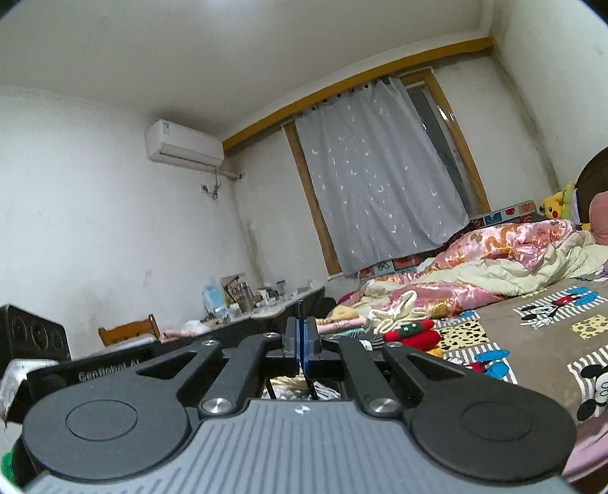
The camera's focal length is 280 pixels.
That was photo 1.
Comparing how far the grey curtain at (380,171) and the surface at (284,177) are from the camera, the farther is the surface at (284,177).
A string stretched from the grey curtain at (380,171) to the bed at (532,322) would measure 1.8 m.
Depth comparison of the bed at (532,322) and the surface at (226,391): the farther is the bed at (532,322).
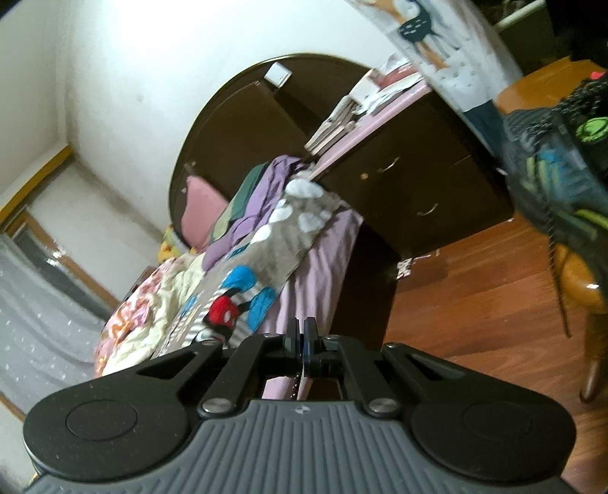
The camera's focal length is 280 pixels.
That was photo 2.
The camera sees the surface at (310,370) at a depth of 0.1 m.
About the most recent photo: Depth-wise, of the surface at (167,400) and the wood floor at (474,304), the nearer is the surface at (167,400).
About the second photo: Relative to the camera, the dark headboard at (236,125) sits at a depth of 1.1 m.
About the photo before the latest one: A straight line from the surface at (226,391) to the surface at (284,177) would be 2.8 m long.
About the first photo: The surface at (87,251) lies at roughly 1.4 m from the camera.
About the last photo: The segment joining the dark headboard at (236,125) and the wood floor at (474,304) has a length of 1.1 m.
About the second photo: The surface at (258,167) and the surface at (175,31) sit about 0.8 m from each other.
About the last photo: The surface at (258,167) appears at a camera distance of 1.0 m.
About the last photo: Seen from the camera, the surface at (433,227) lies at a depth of 0.8 m.
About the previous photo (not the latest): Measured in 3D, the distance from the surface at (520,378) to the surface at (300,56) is 2.4 m.
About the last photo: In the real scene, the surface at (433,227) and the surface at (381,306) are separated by 0.3 m, point to point.
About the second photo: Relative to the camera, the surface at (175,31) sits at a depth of 0.9 m.
